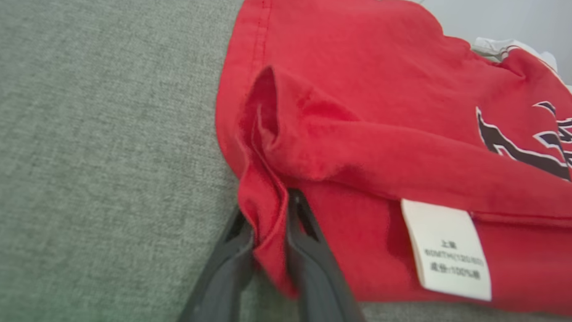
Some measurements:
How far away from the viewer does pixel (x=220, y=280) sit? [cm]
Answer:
It's about 6.6 cm away.
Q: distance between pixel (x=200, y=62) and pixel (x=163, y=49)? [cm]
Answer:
About 1.6 cm, straight-line.
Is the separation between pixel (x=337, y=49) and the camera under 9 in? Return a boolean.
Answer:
True
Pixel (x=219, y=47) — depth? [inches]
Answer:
5.4 in.
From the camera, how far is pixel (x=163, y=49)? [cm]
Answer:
That's 12.3 cm.
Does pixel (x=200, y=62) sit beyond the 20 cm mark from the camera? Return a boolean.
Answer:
False
